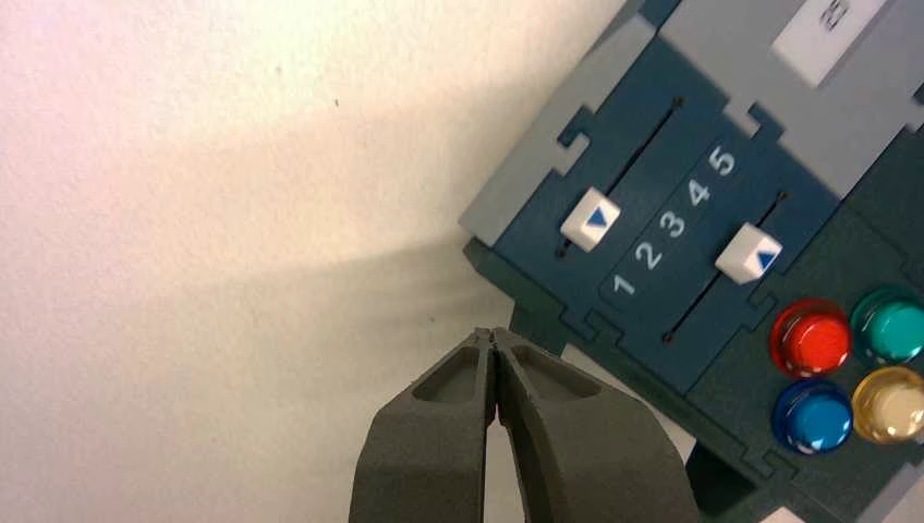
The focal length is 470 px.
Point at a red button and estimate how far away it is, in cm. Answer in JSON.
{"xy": [811, 339], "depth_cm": 18.1}
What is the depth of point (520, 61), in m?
0.253
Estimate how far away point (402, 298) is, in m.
0.267
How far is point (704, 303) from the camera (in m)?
0.184
